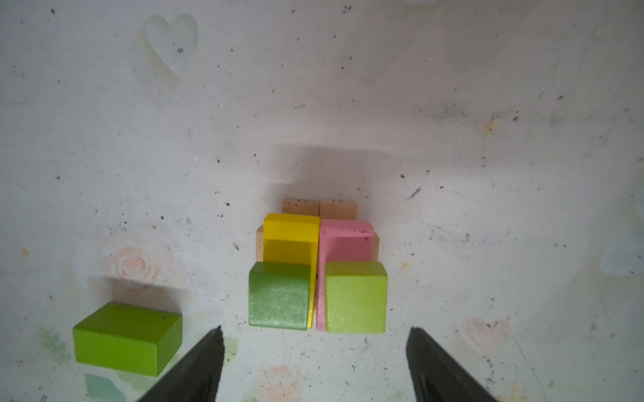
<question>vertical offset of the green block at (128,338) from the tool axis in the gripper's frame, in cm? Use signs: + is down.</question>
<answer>5.8</answer>
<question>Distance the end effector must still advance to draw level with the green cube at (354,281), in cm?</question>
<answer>1.9</answer>
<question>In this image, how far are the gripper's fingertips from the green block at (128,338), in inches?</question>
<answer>5.9</answer>
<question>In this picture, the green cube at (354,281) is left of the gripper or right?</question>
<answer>right</answer>
